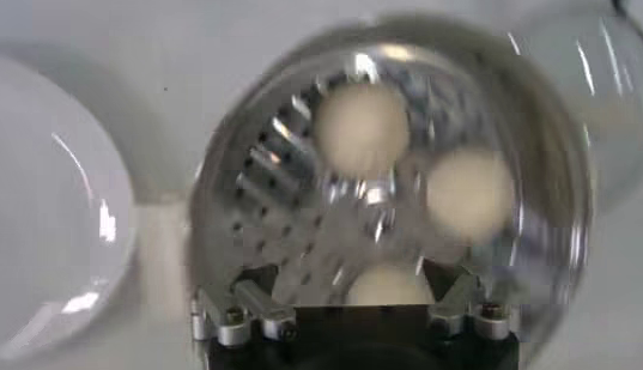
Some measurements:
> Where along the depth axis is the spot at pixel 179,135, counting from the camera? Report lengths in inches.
17.8 inches
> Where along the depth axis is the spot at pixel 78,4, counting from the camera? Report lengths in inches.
16.3 inches
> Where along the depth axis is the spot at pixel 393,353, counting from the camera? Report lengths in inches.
5.1 inches
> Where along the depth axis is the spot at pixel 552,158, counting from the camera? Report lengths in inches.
12.6 inches
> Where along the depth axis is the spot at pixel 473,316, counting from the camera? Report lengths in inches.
5.8 inches
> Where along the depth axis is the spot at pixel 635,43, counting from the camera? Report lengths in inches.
21.3 inches
